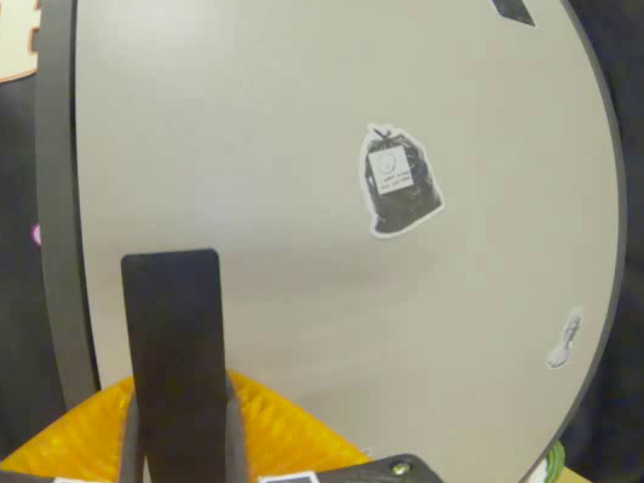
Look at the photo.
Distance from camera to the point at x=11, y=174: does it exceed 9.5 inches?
yes
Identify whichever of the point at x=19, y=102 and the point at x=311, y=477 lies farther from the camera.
the point at x=19, y=102
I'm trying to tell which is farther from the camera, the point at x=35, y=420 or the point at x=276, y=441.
the point at x=35, y=420
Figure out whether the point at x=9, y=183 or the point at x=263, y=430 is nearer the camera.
the point at x=263, y=430
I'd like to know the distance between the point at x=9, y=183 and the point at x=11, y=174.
roughly 0.7 inches
